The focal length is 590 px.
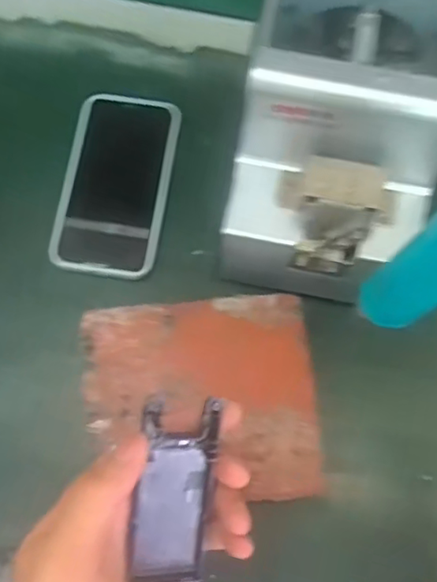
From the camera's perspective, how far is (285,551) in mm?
381

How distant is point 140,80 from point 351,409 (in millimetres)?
305

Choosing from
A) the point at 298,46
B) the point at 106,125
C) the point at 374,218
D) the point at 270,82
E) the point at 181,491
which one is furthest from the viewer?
the point at 106,125

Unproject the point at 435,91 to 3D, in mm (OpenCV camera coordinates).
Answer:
(113, -103, 322)

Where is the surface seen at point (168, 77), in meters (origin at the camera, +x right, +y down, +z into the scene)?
(-0.040, -0.168, 0.486)

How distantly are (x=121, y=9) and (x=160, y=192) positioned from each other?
0.188 meters

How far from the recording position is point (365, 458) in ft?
1.373

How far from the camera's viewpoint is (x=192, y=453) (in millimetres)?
291

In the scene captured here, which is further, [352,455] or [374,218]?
[352,455]

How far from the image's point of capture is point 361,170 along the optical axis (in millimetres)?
350

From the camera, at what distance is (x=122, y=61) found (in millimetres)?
489

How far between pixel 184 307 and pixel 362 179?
134 millimetres

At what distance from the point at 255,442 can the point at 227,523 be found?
0.081m

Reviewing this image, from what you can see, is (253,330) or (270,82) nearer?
(270,82)

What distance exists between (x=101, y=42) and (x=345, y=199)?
0.269 metres

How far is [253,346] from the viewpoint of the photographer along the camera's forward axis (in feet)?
1.243

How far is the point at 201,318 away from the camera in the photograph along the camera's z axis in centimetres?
38.4

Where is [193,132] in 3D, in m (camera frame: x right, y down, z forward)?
(-0.020, -0.123, 0.473)

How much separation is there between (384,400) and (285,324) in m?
0.110

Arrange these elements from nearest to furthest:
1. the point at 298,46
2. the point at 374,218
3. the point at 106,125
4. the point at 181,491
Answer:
1. the point at 181,491
2. the point at 374,218
3. the point at 298,46
4. the point at 106,125

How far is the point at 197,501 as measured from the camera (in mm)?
294

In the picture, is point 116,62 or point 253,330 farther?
point 116,62

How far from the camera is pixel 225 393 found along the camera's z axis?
0.370m
